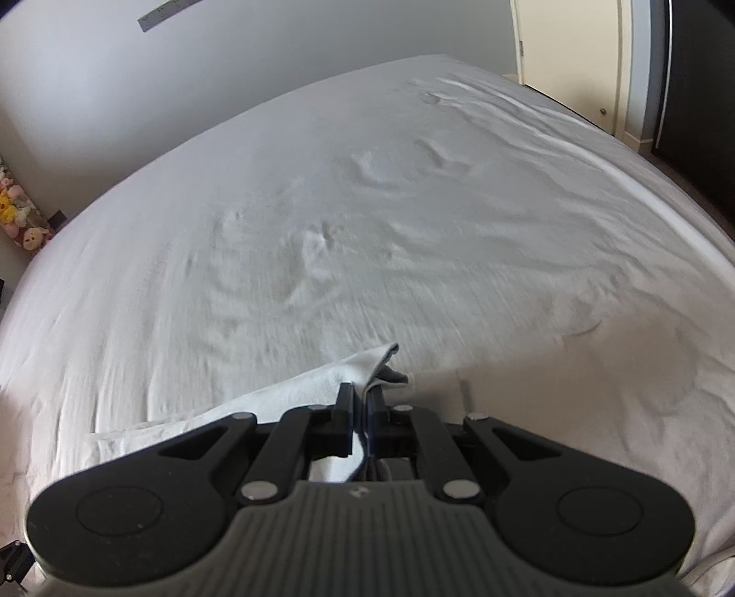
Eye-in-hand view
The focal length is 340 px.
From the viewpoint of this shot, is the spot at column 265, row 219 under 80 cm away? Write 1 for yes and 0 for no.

1

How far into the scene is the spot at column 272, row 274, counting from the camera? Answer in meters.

0.375 m, roughly.

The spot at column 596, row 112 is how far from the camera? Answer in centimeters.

The spot at column 596, row 112 sits about 109.8 cm away.

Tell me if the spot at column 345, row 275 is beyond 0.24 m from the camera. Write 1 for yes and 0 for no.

1

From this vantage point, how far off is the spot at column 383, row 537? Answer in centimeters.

The depth is 4.6 cm.

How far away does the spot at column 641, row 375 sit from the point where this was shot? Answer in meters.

Maybe 0.208 m.

